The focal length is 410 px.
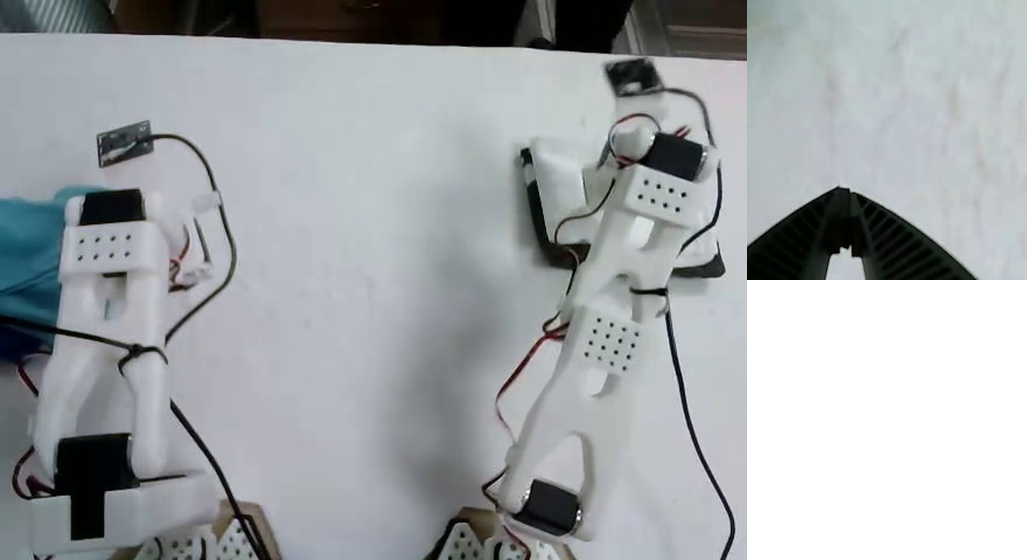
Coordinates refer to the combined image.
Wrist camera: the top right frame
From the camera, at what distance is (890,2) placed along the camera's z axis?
0.179 m

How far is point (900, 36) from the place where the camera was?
18.3 cm

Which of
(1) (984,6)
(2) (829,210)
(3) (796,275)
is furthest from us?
(1) (984,6)

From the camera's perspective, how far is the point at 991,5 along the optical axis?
0.184 m

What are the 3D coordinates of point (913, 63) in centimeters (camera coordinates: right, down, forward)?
(1.2, -3.5, 18.7)

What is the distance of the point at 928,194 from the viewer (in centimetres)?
20.4

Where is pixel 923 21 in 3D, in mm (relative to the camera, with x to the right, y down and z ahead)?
(16, -52, 182)

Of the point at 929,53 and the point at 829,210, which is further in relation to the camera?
the point at 929,53

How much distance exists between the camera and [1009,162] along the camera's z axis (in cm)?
20.4

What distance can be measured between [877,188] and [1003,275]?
8.4 cm

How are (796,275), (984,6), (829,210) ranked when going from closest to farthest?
(796,275) < (829,210) < (984,6)

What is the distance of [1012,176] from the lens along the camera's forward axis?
0.206m

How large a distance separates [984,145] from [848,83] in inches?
2.83

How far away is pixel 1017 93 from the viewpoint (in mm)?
195

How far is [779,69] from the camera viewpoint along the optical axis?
0.595 feet

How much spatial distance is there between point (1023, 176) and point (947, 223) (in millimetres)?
44

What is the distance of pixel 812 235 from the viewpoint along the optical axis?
0.109m

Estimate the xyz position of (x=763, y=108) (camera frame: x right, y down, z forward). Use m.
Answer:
(-0.056, -0.014, 0.185)

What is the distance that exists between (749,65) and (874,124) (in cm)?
6.2

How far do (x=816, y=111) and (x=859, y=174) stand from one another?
0.037m

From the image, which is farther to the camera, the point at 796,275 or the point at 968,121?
the point at 968,121

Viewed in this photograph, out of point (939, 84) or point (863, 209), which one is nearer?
point (863, 209)

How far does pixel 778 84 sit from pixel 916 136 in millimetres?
68
